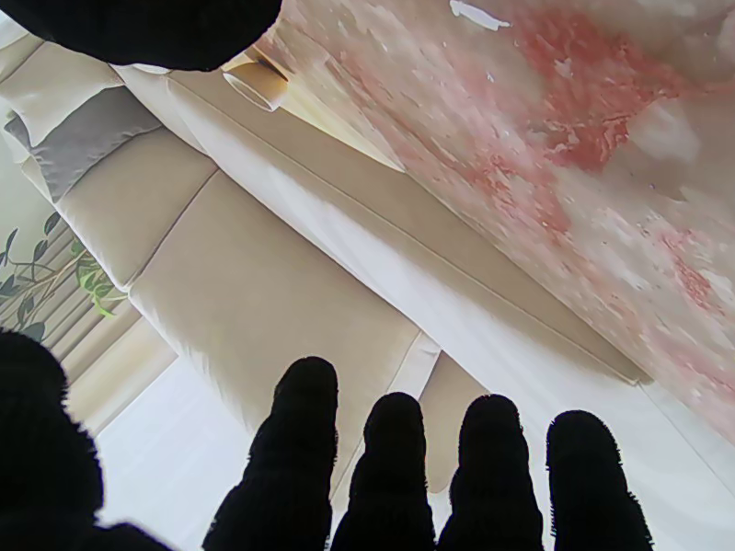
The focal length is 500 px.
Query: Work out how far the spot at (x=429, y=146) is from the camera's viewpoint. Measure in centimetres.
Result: 45.5 centimetres
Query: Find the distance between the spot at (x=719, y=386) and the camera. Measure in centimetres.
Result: 35.8 centimetres
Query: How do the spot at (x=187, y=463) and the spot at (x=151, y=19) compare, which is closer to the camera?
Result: the spot at (x=151, y=19)
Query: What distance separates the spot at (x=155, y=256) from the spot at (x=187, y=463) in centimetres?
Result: 26.8 centimetres
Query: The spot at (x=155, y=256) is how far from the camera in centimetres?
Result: 66.0 centimetres
